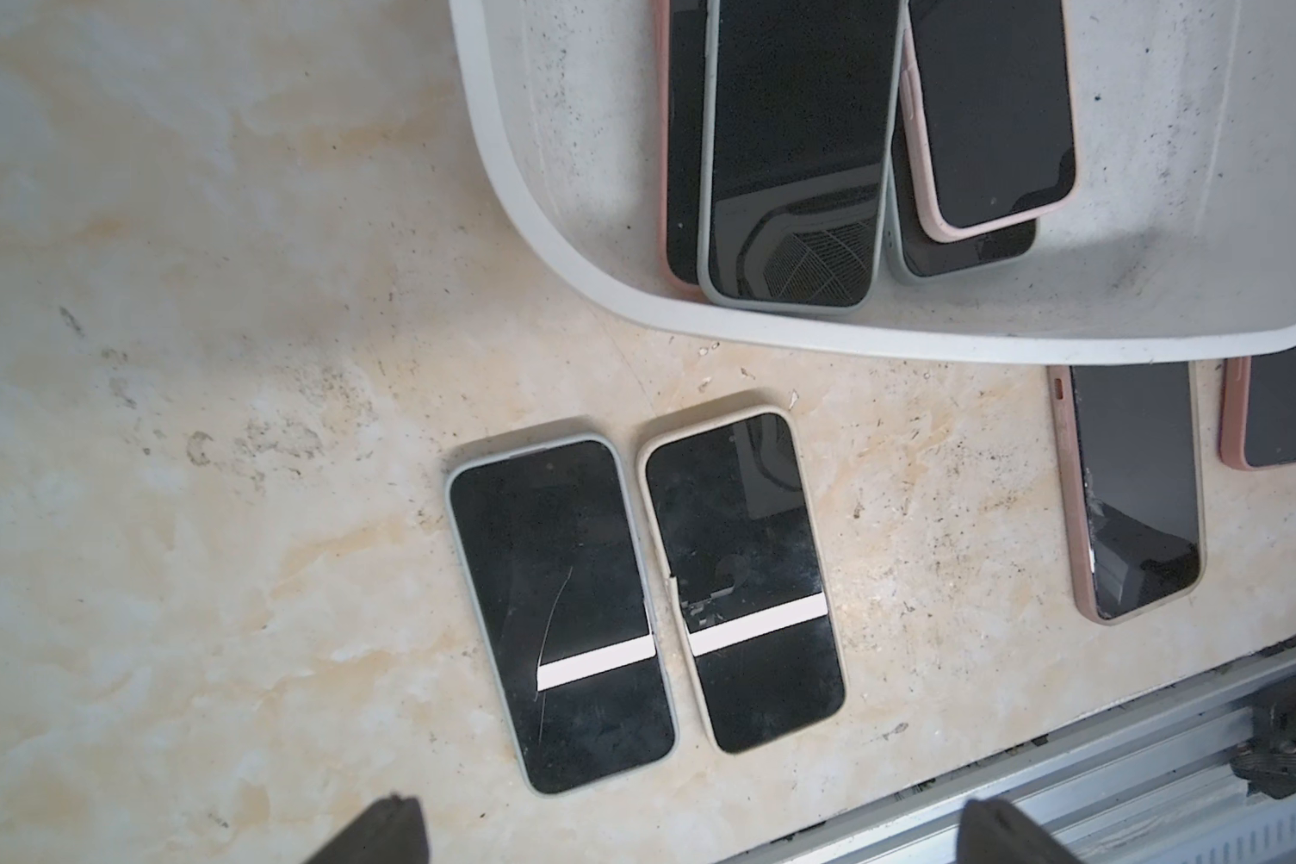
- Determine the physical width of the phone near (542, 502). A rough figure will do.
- Roughly 7 centimetres.
